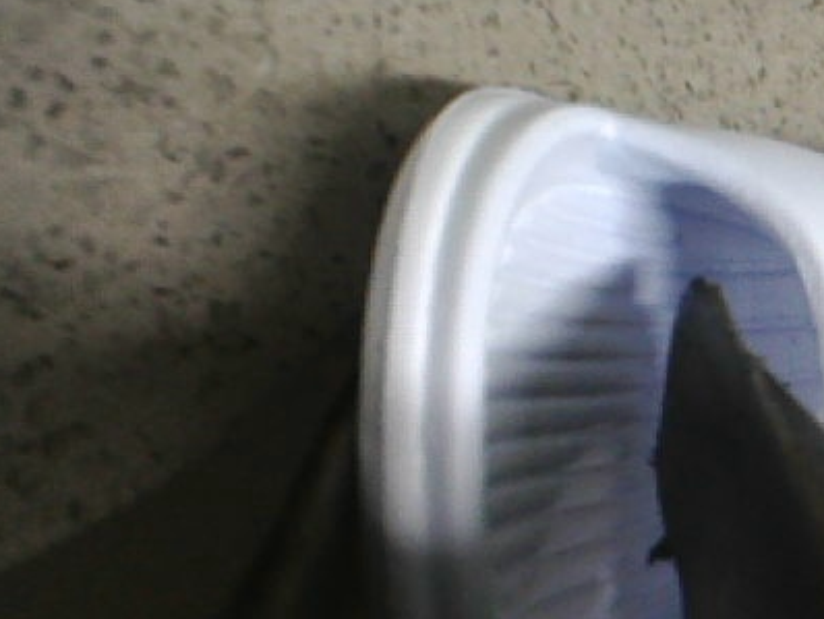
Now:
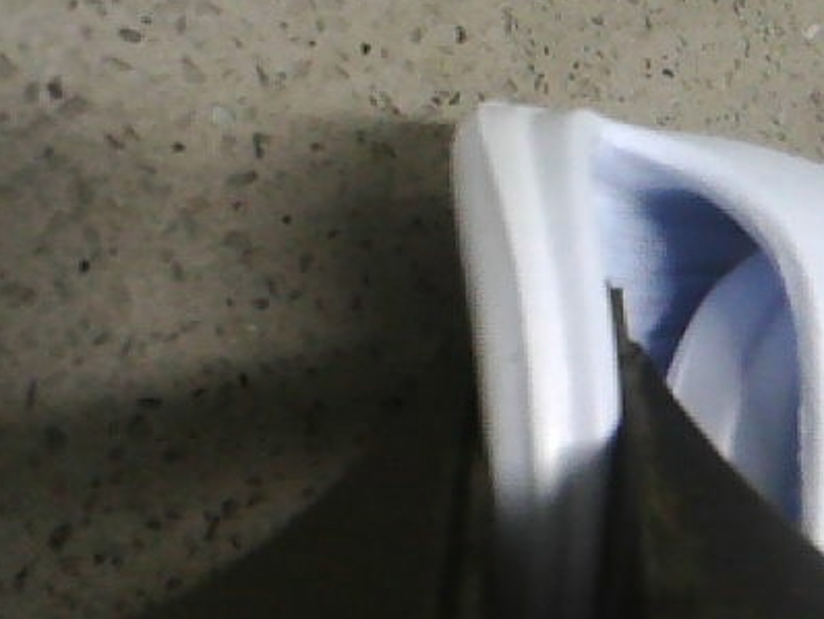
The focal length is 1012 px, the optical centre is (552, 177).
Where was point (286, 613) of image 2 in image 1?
on the gripper
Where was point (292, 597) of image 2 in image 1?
on the gripper
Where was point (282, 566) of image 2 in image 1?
on the gripper
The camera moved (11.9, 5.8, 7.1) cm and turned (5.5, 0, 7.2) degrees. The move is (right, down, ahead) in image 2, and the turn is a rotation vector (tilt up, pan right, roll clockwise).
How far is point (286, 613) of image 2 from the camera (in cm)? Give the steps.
Same point in image 1: it moves with the camera, so can't triangulate
Estimated depth: about 6.4 cm
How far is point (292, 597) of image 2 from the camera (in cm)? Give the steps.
Same point in image 1: it moves with the camera, so can't triangulate
Estimated depth: about 6.6 cm
